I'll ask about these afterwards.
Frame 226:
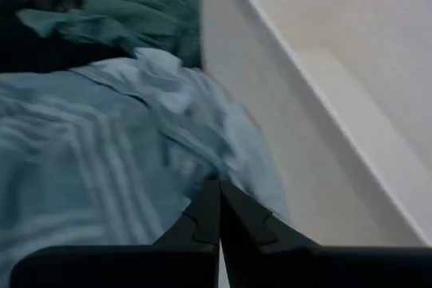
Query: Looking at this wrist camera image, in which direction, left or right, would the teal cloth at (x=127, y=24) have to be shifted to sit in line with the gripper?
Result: right
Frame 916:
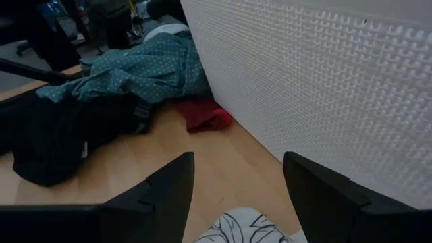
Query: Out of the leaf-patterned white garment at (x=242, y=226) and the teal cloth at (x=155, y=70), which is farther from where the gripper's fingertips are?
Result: the teal cloth
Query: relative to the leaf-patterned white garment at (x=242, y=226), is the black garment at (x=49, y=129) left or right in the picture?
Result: left
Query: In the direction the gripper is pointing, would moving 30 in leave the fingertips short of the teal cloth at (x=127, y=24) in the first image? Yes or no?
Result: no
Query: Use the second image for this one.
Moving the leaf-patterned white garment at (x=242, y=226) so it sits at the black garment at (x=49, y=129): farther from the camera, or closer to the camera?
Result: farther
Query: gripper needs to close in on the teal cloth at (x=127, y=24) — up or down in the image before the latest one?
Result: up
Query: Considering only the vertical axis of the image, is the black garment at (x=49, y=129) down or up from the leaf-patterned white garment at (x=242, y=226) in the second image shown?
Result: up
